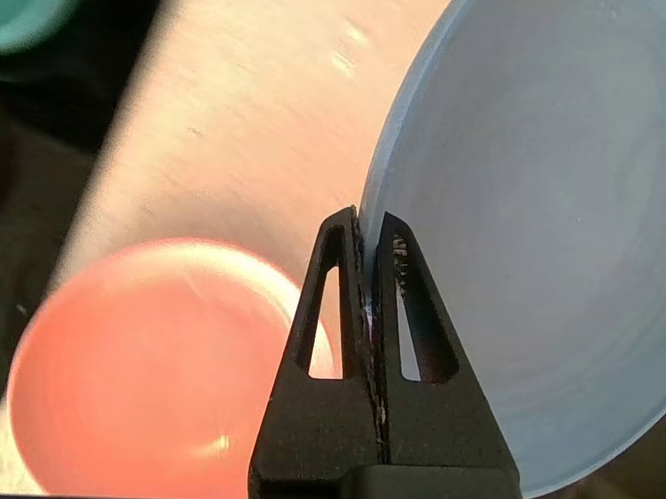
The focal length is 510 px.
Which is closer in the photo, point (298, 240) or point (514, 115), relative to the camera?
point (514, 115)

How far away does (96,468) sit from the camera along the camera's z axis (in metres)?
0.323

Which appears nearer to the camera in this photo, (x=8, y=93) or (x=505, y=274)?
(x=505, y=274)

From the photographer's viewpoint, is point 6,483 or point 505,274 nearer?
point 505,274

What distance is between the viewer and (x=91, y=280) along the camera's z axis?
0.310 meters

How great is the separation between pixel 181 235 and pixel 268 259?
0.061m

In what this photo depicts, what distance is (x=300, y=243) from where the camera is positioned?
1.162 ft

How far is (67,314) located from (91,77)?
5.82 inches

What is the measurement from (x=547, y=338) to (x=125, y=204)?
251mm

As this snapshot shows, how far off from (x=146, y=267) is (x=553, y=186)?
0.802 ft

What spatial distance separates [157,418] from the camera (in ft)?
1.110

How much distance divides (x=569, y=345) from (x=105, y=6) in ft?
1.035

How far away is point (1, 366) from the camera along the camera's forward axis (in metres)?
0.307

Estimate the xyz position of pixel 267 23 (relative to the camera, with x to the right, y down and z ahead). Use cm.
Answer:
(-4.4, -15.0, 33.2)

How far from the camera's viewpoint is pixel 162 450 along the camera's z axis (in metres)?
0.343

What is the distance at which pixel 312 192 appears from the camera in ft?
1.162

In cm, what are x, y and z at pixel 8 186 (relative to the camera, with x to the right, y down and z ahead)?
(-19.5, -3.8, 29.3)

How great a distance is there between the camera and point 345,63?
353mm

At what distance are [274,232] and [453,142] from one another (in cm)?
20.7

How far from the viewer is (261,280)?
0.344m

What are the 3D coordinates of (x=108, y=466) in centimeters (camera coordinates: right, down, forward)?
(-15.0, 14.5, 32.7)
